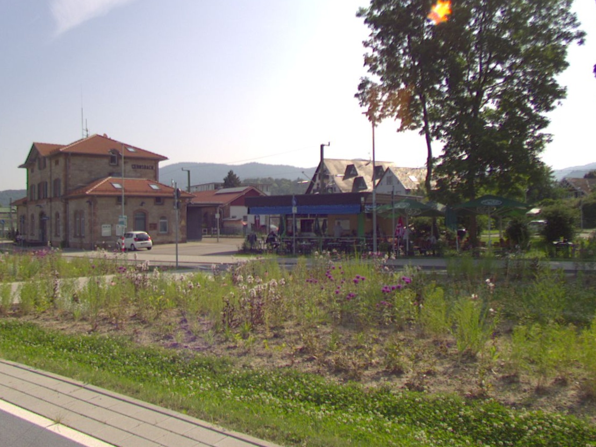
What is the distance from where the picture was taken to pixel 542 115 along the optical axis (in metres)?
27.4

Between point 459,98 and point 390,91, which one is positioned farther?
point 390,91

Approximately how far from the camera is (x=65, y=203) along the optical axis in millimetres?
46700

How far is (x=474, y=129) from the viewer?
28.4 meters

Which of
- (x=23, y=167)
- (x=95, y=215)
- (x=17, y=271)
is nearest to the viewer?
(x=17, y=271)

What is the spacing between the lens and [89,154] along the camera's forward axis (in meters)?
47.5

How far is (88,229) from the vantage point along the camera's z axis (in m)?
42.5

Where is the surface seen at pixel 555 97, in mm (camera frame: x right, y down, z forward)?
(13392, -6509, 30267)

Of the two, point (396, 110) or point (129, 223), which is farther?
point (129, 223)

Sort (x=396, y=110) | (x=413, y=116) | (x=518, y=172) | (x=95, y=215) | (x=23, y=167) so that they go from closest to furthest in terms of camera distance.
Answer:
(x=518, y=172)
(x=413, y=116)
(x=396, y=110)
(x=95, y=215)
(x=23, y=167)

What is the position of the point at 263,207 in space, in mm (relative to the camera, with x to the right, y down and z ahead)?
(-2356, -1068, 35079)

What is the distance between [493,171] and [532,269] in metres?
14.9

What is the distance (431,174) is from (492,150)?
27.1ft

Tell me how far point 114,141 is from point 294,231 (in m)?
28.5

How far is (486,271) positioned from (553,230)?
23.3 meters

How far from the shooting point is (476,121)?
25.7 meters

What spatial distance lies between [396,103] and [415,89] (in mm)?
3464

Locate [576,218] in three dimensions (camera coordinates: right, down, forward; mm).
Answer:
(15872, -331, 33574)

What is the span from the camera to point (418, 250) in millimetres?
29022

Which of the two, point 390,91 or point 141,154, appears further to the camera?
point 141,154

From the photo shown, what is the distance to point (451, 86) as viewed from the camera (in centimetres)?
2890

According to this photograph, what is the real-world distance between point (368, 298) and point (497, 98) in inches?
913

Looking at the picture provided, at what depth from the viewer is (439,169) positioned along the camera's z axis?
2838 centimetres
